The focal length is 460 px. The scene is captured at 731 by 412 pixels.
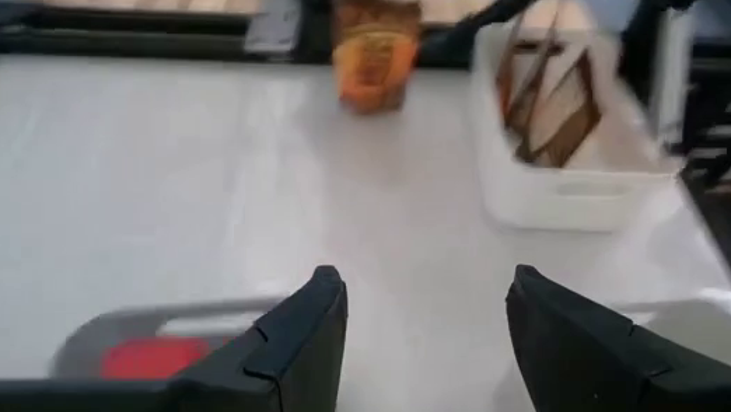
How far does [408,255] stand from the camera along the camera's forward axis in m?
0.358

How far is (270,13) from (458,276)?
1.263 ft

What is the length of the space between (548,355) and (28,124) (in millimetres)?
501

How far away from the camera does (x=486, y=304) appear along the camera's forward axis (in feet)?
1.096

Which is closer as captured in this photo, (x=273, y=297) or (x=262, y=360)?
(x=262, y=360)

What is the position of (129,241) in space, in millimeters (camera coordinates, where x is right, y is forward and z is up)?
(-181, 355, -28)

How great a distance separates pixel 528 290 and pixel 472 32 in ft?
1.498

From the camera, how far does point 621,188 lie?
0.322m

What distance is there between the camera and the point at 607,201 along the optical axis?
335 mm

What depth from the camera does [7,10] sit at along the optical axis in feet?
1.695

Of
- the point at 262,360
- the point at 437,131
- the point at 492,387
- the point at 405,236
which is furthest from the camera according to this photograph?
the point at 437,131

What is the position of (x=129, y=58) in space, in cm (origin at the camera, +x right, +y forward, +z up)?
(-25.5, 50.0, 16.0)

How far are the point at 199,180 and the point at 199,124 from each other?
2.83 inches

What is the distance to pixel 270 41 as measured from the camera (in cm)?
50.5

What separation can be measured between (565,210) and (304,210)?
20.8 centimetres

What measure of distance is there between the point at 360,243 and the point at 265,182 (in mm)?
102

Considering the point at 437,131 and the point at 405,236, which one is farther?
the point at 437,131

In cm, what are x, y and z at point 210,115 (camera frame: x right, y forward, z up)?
(-14.9, 44.5, 8.7)

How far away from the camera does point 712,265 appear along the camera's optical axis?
360mm

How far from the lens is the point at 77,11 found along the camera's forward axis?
52.1cm

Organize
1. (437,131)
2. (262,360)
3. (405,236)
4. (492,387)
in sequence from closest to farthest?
(262,360), (492,387), (405,236), (437,131)

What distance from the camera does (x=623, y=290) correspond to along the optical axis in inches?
13.53

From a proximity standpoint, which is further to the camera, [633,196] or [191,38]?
[191,38]
